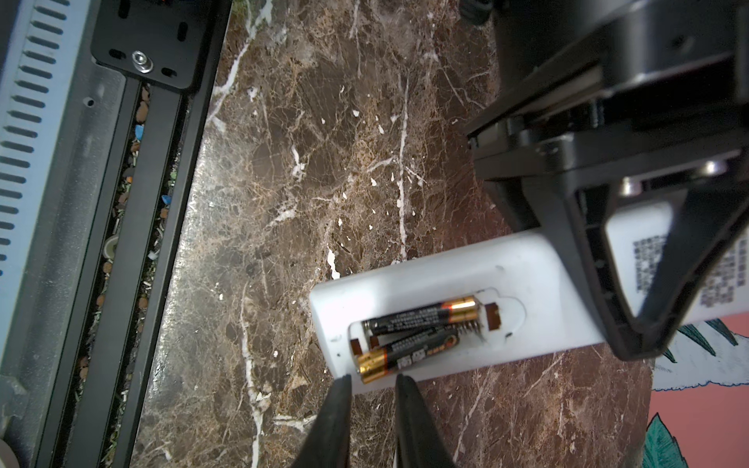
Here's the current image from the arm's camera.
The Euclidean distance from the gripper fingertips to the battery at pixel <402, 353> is 19 millimeters.
